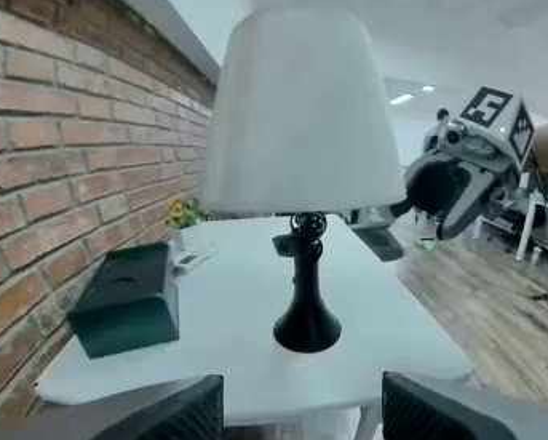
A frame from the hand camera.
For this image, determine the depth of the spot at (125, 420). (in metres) 0.044
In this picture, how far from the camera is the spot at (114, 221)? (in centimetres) 54.9
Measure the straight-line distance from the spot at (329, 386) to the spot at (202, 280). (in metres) 0.353
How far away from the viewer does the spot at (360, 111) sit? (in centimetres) 18.5
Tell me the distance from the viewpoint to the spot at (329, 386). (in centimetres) 22.9
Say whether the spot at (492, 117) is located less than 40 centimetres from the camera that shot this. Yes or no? Yes.
